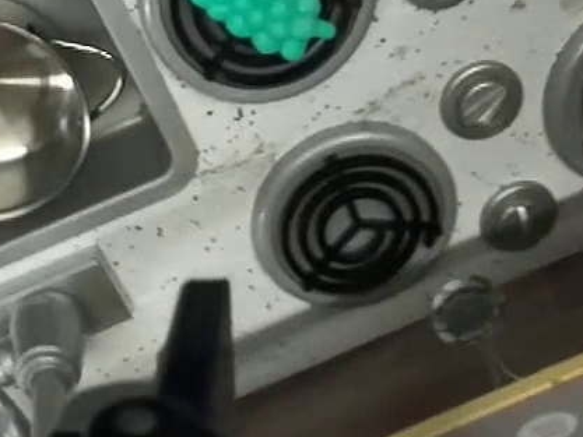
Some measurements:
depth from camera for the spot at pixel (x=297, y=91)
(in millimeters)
594 mm or so.

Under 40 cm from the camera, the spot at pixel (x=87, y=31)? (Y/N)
N

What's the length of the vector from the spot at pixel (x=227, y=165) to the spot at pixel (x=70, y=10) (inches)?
~5.1 in

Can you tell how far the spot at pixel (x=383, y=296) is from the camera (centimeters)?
Approximately 68.9 cm.

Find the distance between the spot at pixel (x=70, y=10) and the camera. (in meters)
I'd say 0.607 m.

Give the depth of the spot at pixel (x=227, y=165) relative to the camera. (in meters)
Estimated at 0.628 m.

